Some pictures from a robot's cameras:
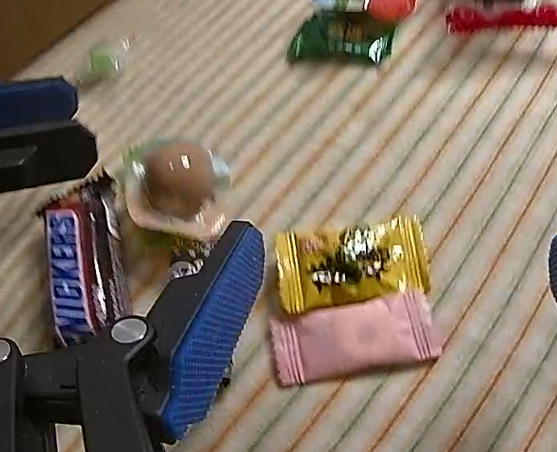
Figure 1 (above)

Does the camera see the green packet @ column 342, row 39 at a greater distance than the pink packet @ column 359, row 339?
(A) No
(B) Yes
B
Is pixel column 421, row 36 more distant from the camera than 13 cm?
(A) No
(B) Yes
B
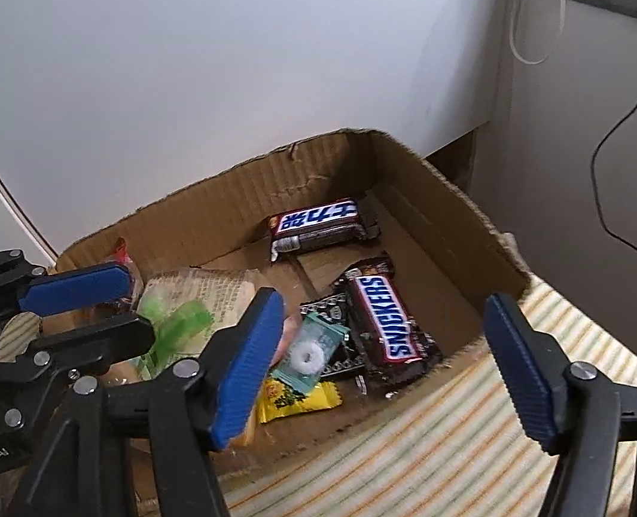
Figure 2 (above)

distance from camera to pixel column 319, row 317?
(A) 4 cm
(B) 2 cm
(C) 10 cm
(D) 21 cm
D
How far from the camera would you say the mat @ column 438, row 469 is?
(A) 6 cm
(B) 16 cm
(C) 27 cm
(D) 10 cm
B
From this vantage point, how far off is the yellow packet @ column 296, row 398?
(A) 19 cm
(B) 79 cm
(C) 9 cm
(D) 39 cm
A
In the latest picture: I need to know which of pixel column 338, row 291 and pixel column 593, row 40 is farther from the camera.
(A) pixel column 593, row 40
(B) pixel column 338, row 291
A
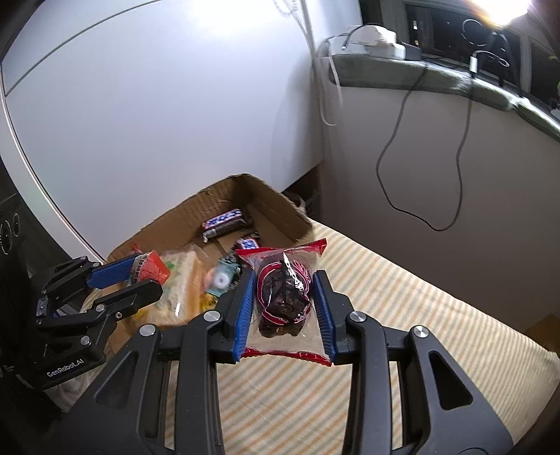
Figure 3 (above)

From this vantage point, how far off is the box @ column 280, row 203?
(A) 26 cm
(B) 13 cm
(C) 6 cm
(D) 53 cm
A
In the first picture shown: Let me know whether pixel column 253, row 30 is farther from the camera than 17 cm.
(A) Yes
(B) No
A
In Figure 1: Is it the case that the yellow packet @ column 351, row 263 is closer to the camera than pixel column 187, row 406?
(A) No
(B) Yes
A
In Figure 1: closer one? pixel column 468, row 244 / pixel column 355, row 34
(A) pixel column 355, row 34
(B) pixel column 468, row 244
B
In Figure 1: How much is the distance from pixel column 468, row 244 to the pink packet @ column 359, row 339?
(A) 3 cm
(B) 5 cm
B
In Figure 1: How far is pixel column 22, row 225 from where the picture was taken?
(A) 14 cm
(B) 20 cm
B
